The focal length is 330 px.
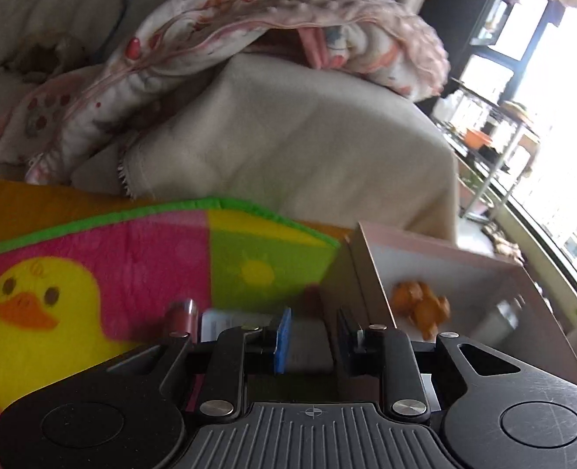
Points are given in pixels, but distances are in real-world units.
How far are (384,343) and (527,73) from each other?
282.2 centimetres

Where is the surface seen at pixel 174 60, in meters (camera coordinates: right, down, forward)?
(-0.105, -0.155, 0.252)

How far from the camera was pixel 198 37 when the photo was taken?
9.85 inches

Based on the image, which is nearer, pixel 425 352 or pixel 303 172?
pixel 425 352

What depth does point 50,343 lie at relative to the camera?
0.145 metres

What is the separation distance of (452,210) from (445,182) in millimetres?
38

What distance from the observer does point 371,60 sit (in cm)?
29.1

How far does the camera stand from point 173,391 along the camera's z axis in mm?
72

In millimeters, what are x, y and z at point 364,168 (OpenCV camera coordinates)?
(72, -63, 303)

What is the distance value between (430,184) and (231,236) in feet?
0.696

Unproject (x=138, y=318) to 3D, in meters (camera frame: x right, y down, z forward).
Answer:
(-0.094, 0.052, 0.184)

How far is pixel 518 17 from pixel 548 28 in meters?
0.273

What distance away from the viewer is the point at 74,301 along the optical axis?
0.566 ft

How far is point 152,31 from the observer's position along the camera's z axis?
0.264 m

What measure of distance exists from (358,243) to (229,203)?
0.140 metres

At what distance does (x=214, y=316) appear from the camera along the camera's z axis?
0.200 metres

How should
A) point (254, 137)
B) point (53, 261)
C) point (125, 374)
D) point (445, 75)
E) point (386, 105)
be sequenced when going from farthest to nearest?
point (445, 75) > point (386, 105) > point (254, 137) > point (53, 261) > point (125, 374)

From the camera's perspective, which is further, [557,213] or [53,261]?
[557,213]

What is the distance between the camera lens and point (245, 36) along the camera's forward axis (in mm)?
247

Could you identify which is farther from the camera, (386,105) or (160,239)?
(386,105)

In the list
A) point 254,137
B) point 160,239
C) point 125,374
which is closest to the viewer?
point 125,374

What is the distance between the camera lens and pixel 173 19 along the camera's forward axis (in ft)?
0.878

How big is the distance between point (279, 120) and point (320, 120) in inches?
1.43
